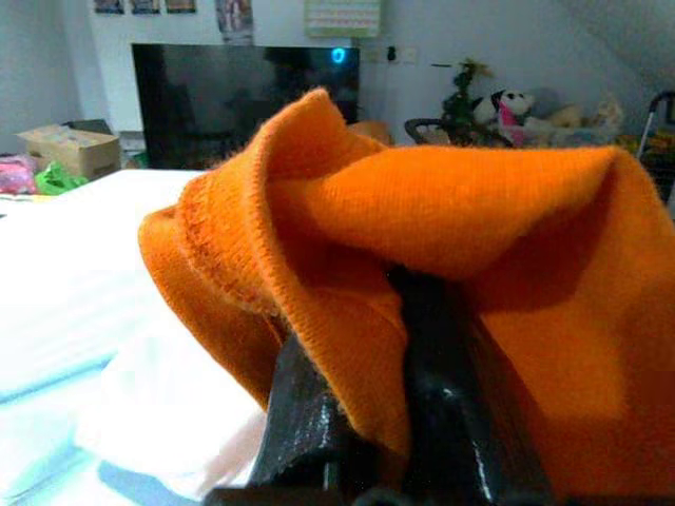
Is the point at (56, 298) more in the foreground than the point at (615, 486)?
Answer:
no
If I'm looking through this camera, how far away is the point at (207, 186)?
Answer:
6.7 centimetres
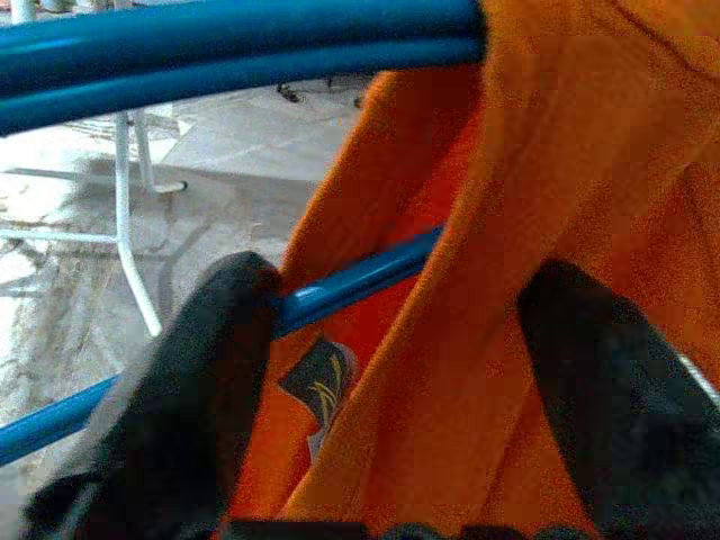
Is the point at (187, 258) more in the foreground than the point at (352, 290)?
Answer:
no
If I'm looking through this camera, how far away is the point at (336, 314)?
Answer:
10.4 centimetres
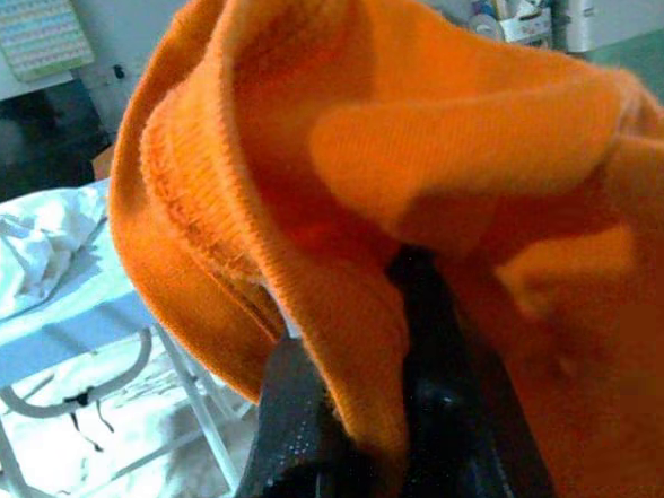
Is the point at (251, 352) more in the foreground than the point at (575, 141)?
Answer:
no
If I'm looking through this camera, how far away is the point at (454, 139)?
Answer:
6.3 centimetres
